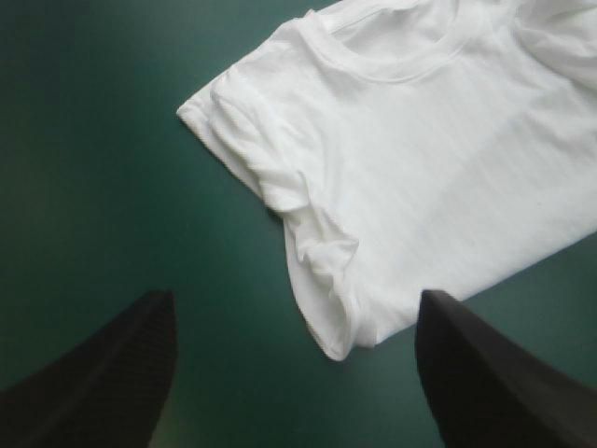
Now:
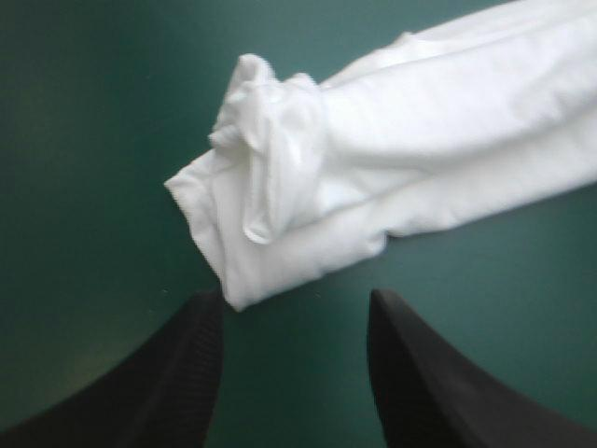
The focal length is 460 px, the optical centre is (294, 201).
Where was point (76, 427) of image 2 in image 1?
on the gripper
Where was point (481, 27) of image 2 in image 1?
[369, 39]
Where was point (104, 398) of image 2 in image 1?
on the gripper
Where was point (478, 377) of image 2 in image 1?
on the gripper
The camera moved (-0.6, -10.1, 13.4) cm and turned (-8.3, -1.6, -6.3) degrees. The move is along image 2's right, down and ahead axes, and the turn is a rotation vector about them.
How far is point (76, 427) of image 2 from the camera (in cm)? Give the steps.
Same point in image 1: it moves with the camera, so can't triangulate
Estimated depth ≈ 6.2 cm
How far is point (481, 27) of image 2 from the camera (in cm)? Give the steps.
Same point in image 1: (369, 39)
Lens distortion: small
Corrected for the turn = (369, 39) rotated by (8.3, 1.6, 6.3) degrees = (410, -31)
Disparity in x = 410 − 481 = -71 px
Pixels from centre = 410 − 294 = 116 px
Depth = (focal length × move right − pixels from centre × move ahead) / disparity = (460 × (-0.6) − 116 × 13.4) / (-71) = (-276 − 1554.4) / (-71) = -1830.4 / (-71) = 25.8 cm
